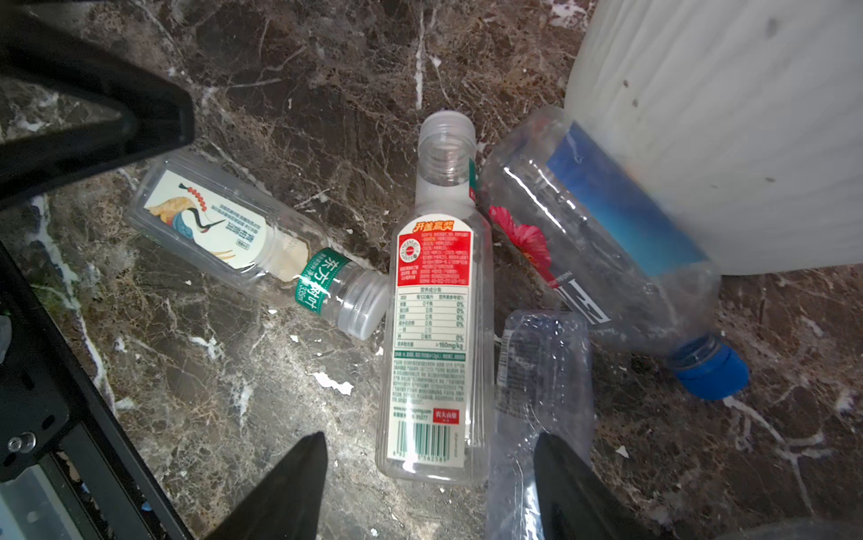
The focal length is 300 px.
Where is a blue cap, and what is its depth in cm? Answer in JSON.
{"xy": [717, 377], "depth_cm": 16.2}
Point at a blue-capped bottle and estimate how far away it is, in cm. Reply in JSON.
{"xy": [625, 267], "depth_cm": 15.9}
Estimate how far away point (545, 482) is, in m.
0.08
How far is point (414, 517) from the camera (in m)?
0.20
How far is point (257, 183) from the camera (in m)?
0.24
